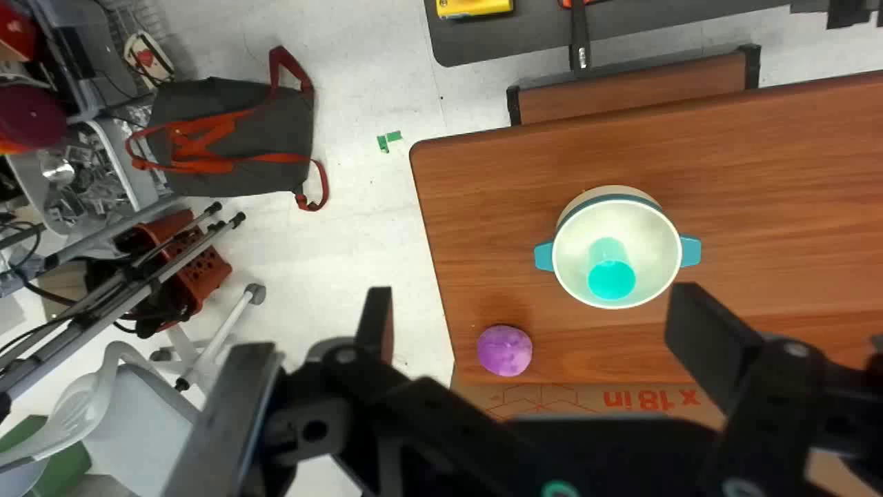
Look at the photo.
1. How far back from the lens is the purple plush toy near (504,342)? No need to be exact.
About 24 in from the camera.
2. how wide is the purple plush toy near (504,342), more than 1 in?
yep
